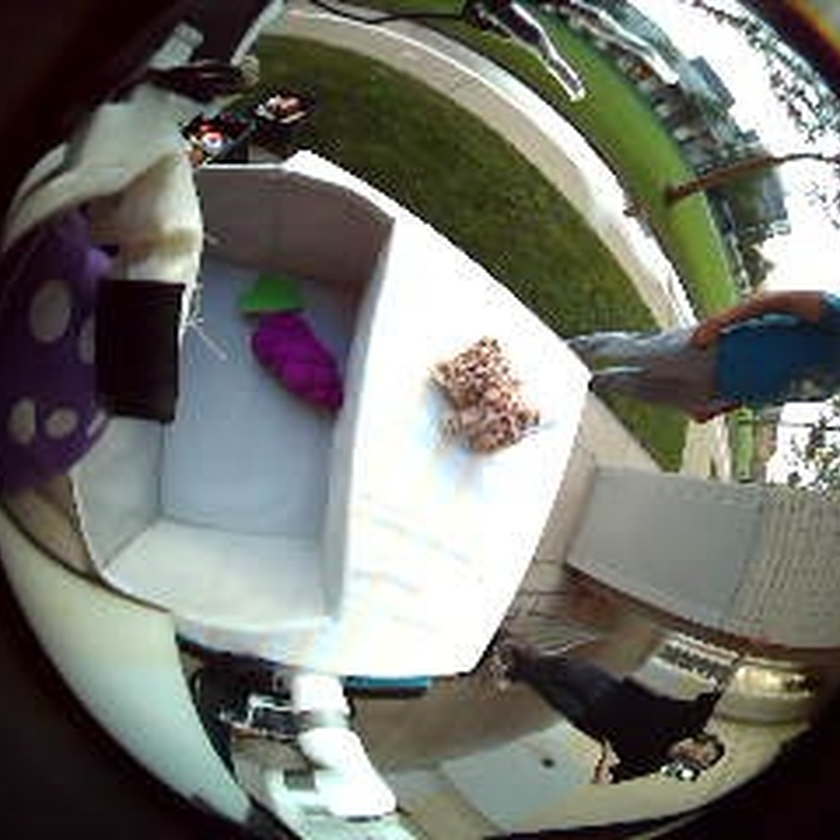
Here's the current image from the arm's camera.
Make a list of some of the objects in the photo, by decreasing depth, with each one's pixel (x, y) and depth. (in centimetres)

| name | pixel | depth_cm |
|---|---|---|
| leopard print plush toy | [488, 407] | 33.8 |
| white open box | [365, 540] | 30.9 |
| purple polka dot cloth | [285, 344] | 23.5 |

